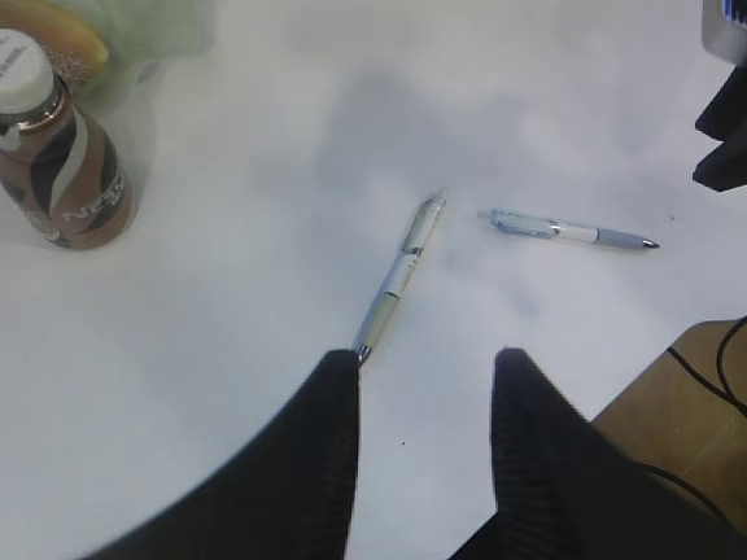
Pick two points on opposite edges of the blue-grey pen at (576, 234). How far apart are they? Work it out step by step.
Actual size: about 14.2 cm
Endpoints: (481, 217), (654, 248)
Size in the image = sqrt((654 - 481)^2 + (248 - 217)^2) = 176 px
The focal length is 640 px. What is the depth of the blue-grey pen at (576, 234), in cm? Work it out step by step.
Depth = focal length * actual size / size in the image = 640 * 14.2 / 176 = 51.6 cm
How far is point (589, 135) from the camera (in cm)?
53.2
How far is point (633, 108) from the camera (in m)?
0.56
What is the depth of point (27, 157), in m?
0.30
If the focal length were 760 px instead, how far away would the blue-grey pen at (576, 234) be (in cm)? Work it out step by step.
Depth = focal length * actual size / size in the image = 760 * 14.2 / 176 = 61.3 cm
